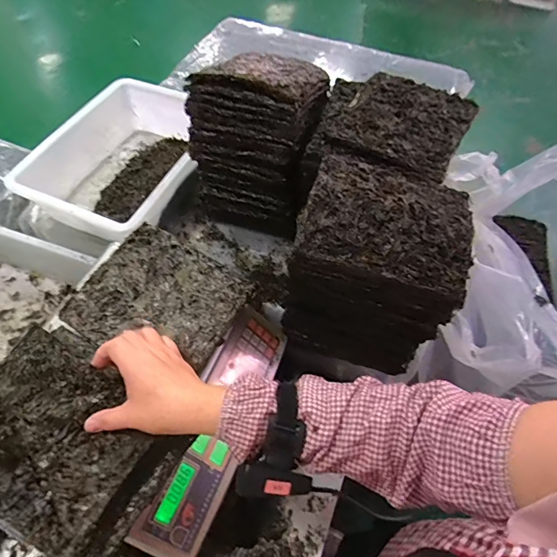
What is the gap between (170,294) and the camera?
0.546 m

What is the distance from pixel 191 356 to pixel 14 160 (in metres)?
0.689

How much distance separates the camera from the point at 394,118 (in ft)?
2.052

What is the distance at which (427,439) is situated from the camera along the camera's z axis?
0.354 m

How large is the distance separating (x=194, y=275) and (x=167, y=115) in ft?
1.643

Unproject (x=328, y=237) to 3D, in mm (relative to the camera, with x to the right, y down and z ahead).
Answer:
(58, -47, 482)

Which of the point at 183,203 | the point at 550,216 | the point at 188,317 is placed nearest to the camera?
the point at 188,317

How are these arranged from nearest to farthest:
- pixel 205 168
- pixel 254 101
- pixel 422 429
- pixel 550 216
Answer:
pixel 422 429 < pixel 254 101 < pixel 205 168 < pixel 550 216

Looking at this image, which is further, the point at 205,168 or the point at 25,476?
the point at 205,168

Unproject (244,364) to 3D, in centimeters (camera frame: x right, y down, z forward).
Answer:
(-4.9, 12.3, 60.2)

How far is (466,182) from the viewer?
1.010 metres

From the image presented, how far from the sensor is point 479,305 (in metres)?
0.837

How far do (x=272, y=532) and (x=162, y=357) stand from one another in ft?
1.333

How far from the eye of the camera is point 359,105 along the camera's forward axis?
0.643 m

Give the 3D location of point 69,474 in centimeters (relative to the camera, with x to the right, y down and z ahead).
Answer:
(-20.8, 19.5, 41.1)

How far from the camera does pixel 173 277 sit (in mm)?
559

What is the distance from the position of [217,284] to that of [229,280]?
0.055 feet

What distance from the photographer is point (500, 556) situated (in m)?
0.287

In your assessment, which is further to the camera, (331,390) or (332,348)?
(332,348)

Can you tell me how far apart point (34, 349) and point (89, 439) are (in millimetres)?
112

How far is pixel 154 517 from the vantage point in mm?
486

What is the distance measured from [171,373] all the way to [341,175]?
304 mm

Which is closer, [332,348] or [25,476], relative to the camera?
[25,476]
